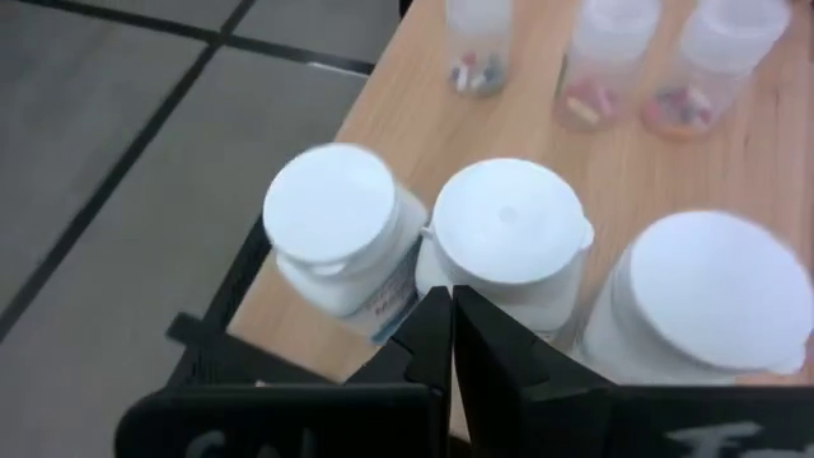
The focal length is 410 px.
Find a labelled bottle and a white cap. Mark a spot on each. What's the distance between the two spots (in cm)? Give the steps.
Labelled bottle: pixel (733, 27), depth ≈ 16.1 cm
White cap: pixel (513, 229), depth ≈ 10.2 cm
Gap across the image ≈ 13.0 cm
Depth gap = 16.1 − 10.2 = 5.9 cm
Straight-line distance = √(gap across the image² + depth gap²) = √(13.0² + 5.9²) = 14.3 cm
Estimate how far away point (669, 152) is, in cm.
19.7
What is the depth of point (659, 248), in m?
0.096
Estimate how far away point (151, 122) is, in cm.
156.7
